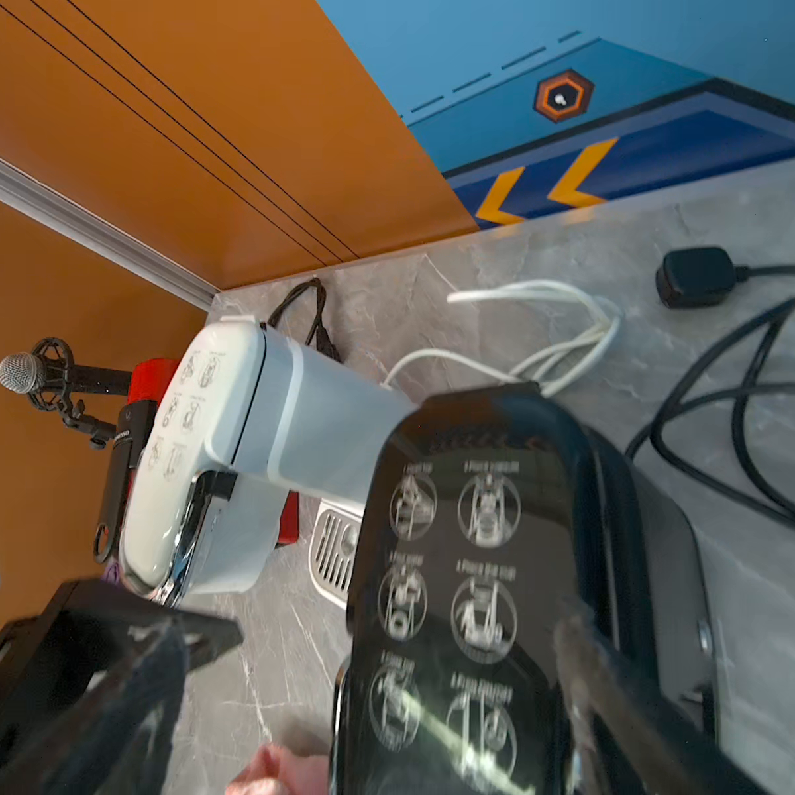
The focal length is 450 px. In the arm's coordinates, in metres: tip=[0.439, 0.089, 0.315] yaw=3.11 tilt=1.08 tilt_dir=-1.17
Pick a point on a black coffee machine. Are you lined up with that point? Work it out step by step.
Black coffee machine: pixel (529, 674)
Where the gripper would land if it went straight down: (500, 639)
Offset right in the picture ≈ 0.008 m
Offset up in the picture ≈ -0.009 m
Picture right, in the arm's axes = (cos(yaw), sin(yaw)) = (cos(3.11), sin(3.11)) = (-1.000, 0.032)
Picture up, in the arm's axes = (-sin(yaw), cos(yaw)) = (-0.032, -1.000)
Move = offset right * picture right + offset up * picture up = 0.008 * (-1.000, 0.032) + (-0.009) * (-0.032, -1.000) = (-0.008, 0.009) m
Target = tip + move = (0.439, 0.089) + (-0.008, 0.009) = (0.431, 0.098) m
Length of the move = sqrt((-0.008)^2 + 0.009^2) = 0.012 m
Lined up (within 0.02 m)? 0.012 < 0.02, so yes
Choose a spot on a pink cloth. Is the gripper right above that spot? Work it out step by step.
Pink cloth: pixel (300, 771)
Where the gripper would land if it went straight down: (500, 639)
Offset right in the picture ≈ -0.299 m
Offset up in the picture ≈ -0.109 m
Picture right, in the arm's axes = (cos(yaw), sin(yaw)) = (cos(3.11), sin(3.11)) = (-1.000, 0.032)
Picture up, in the arm's axes = (-sin(yaw), cos(yaw)) = (-0.032, -1.000)
Move = offset right * picture right + offset up * picture up = -0.299 * (-1.000, 0.032) + (-0.109) * (-0.032, -1.000) = (0.302, 0.099) m
Target = tip + move = (0.439, 0.089) + (0.302, 0.099) = (0.741, 0.188) m
Length of the move = sqrt(0.302^2 + 0.099^2) = 0.318 m
Lined up (within 0.02 m)? 0.318 >= 0.02, so no
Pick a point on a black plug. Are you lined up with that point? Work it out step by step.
Black plug: pixel (697, 277)
Where the gripper would land if it went straight down: (500, 639)
Offset right in the picture ≈ 0.096 m
Offset up in the picture ≈ 0.225 m
Picture right, in the arm's axes = (cos(yaw), sin(yaw)) = (cos(3.11), sin(3.11)) = (-1.000, 0.032)
Picture up, in the arm's axes = (-sin(yaw), cos(yaw)) = (-0.032, -1.000)
Move = offset right * picture right + offset up * picture up = 0.096 * (-1.000, 0.032) + 0.225 * (-0.032, -1.000) = (-0.103, -0.222) m
Target = tip + move = (0.439, 0.089) + (-0.103, -0.222) = (0.336, -0.133) m
Length of the move = sqrt((-0.103)^2 + (-0.222)^2) = 0.245 m
Lined up (within 0.02 m)? 0.245 >= 0.02, so no
